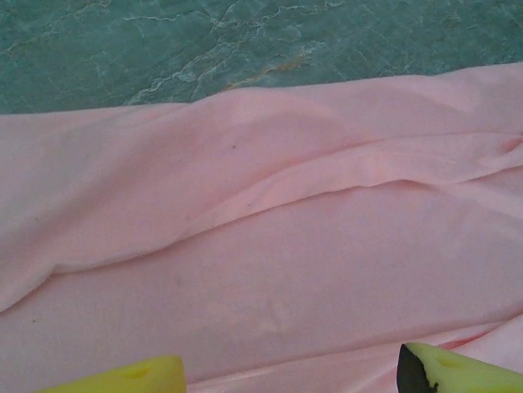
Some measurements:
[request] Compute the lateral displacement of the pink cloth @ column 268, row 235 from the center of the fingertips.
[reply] left: 1.2 centimetres
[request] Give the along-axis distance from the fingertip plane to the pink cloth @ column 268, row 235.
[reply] approximately 10.9 centimetres
